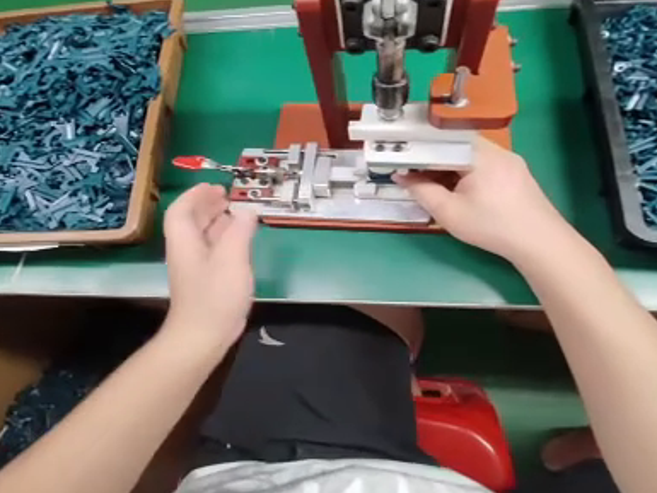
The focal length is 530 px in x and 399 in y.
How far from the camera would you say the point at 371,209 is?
0.439 metres

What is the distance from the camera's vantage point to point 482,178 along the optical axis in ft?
1.214

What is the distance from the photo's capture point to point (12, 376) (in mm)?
996

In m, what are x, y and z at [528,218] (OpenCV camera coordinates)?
(0.132, -0.027, 0.370)

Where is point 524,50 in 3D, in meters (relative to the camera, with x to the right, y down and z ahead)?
(0.194, -0.257, 0.510)

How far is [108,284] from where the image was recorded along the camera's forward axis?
465 millimetres

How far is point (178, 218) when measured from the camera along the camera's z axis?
15.43 inches

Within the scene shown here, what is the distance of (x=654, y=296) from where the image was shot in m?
0.427

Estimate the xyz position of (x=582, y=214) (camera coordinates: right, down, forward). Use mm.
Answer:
(201, -37, 448)

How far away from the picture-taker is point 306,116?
0.473m

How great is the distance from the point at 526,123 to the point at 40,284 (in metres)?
0.479

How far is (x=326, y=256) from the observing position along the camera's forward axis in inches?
19.87

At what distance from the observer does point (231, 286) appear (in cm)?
36.2
